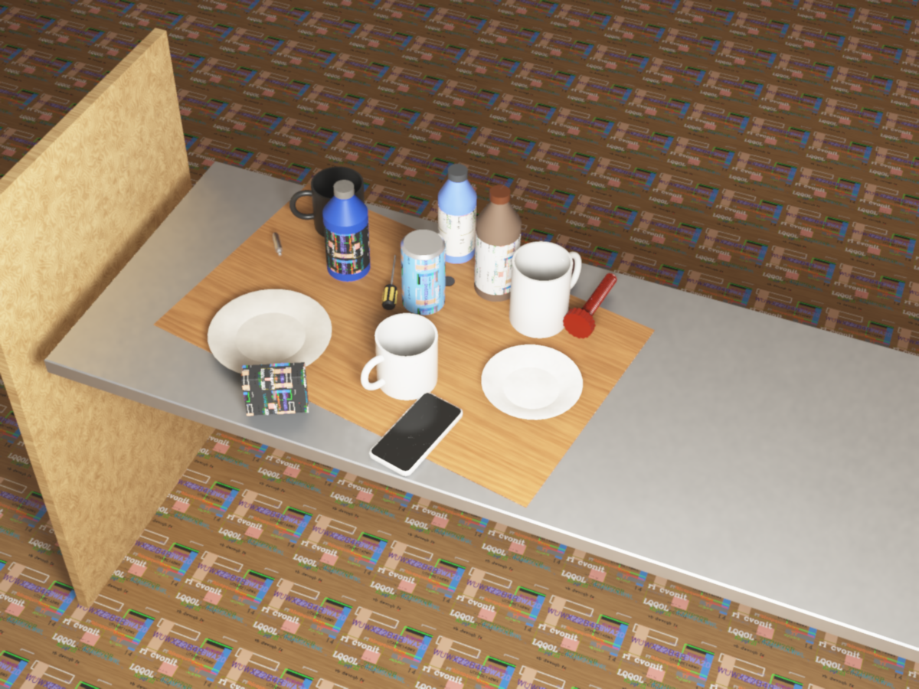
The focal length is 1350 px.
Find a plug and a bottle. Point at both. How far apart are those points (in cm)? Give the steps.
Plug: at (277, 243), depth ≈ 213.9 cm
Bottle: at (496, 246), depth ≈ 198.9 cm
Offset in the image plane ≈ 34.4 cm
Depth offset = 213.9 - 198.9 = 15.0 cm
Distance = √(offset in the image plane² + depth offset²) = √(34.4² + 15.0²) = 37.5 cm
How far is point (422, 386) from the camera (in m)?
1.917
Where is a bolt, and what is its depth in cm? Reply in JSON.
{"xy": [583, 316], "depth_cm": 198.7}
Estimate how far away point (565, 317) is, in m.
2.003
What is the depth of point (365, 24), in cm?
383.0
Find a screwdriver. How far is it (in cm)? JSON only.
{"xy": [390, 292], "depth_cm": 205.2}
